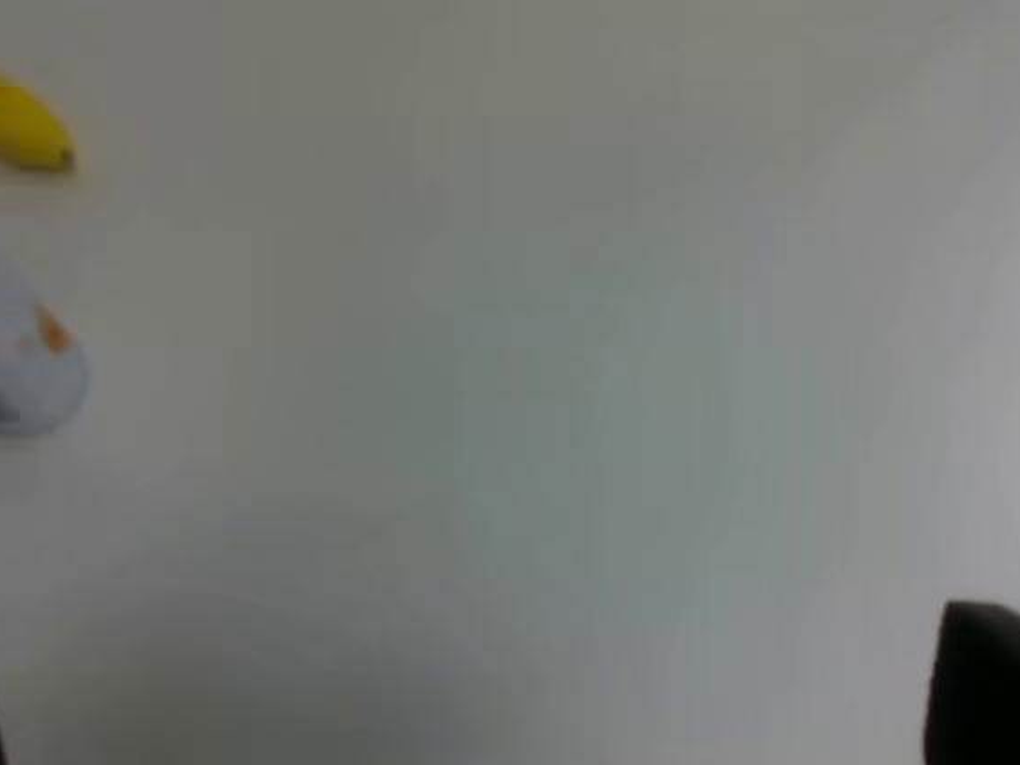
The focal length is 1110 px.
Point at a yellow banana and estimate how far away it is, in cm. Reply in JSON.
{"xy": [29, 129], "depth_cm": 48.0}
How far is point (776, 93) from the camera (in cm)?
49.2
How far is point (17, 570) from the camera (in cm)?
41.7
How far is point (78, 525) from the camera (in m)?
0.423
